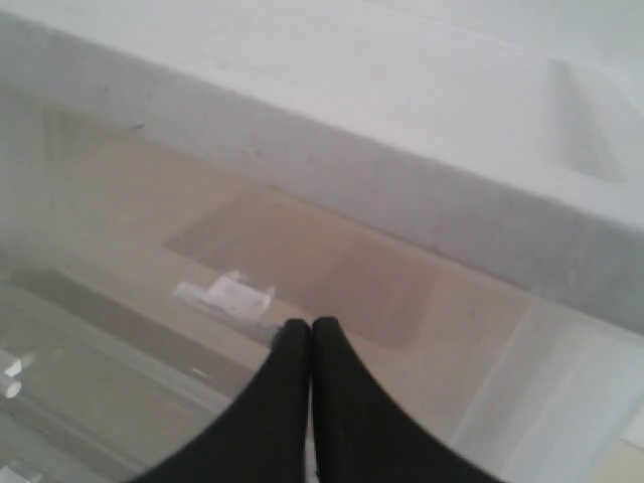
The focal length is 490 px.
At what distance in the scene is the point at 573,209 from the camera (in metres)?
0.081

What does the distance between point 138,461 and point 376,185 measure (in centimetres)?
15.4

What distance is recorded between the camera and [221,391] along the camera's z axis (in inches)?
5.78

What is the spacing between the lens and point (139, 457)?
0.183 meters

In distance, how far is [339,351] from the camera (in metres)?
0.097

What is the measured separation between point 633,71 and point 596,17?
0.116 feet

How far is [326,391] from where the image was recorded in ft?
0.275

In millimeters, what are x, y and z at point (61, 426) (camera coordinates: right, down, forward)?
(-99, 79, 193)

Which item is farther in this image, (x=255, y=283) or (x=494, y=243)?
(x=255, y=283)

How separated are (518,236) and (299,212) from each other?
0.042 m

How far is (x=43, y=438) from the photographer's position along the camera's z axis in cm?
19.8

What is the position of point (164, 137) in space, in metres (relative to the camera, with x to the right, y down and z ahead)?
(-0.033, -0.018, 0.106)

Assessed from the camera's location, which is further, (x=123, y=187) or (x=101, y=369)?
(x=101, y=369)

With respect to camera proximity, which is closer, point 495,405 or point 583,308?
point 583,308

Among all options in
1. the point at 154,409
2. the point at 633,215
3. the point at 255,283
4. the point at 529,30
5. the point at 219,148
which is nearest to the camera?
the point at 633,215

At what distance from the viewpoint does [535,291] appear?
0.286 ft

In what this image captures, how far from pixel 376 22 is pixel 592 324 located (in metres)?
0.196

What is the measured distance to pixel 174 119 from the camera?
0.104 m

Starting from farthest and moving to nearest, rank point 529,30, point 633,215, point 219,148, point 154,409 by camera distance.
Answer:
point 529,30, point 154,409, point 219,148, point 633,215

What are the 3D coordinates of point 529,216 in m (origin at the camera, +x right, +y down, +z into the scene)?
(0.035, -0.001, 0.083)

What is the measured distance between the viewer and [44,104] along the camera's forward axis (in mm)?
117

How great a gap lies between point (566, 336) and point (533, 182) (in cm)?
3.7

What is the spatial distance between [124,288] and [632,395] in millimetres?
138
